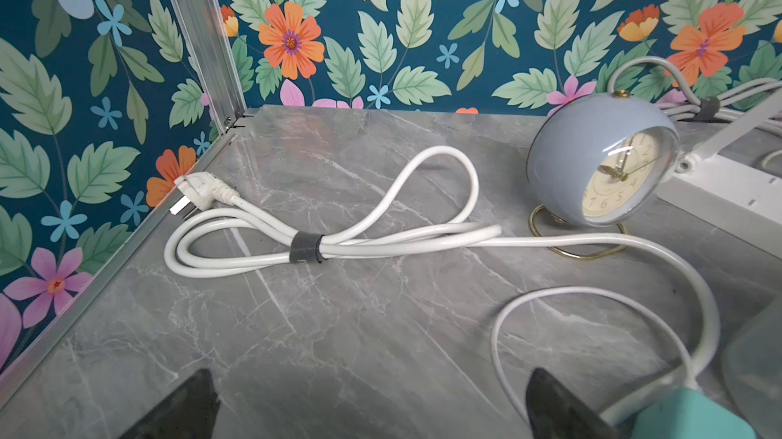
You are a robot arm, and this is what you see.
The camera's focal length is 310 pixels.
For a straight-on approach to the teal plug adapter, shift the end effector 124 millimetres right and 42 millimetres down.
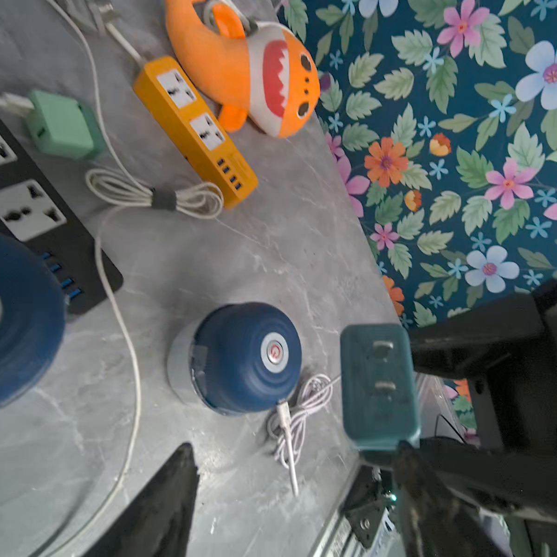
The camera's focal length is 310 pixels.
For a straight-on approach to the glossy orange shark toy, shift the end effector 55 millimetres left and 129 millimetres up.
